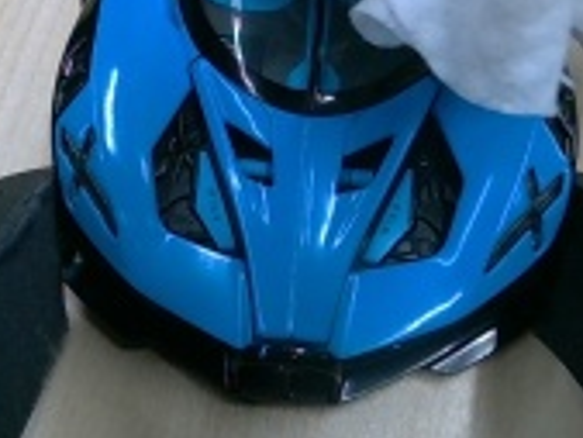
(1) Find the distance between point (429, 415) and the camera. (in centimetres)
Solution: The z-distance from the camera to point (429, 415) is 10.3 cm.
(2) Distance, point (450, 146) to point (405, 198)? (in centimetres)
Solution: As the crow flies, point (450, 146) to point (405, 198) is 0.8 cm.
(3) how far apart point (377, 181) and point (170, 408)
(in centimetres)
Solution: distance from point (377, 181) to point (170, 408) is roughly 4.5 cm
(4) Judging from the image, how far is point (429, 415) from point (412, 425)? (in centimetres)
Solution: A straight line from point (429, 415) to point (412, 425) would be 0.3 cm long.
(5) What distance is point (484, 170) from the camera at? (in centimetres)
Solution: Judging by eye, point (484, 170) is 8.2 cm from the camera.
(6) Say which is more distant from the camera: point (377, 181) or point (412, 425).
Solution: Of the two, point (377, 181) and point (412, 425), the farther is point (412, 425).
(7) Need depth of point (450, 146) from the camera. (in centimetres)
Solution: Point (450, 146) sits 8.2 cm from the camera.
